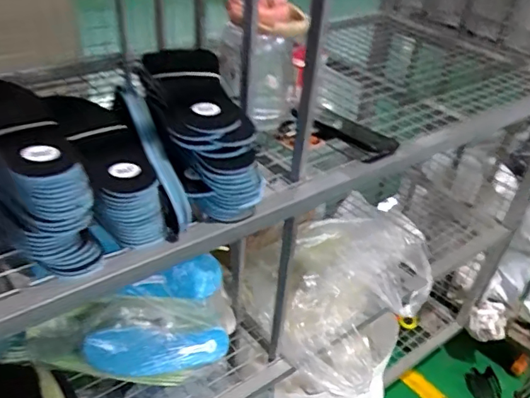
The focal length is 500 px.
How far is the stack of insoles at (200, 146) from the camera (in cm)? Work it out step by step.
Endpoints: (166, 49), (243, 220)
Real size ≈ 23.1 cm
Size in pixels = √((243 − 166)² + (220 − 49)²) = 188 px
Depth = focal length × real size ÷ size in pixels = 500 × 23.1 ÷ 188 = 61.4 cm
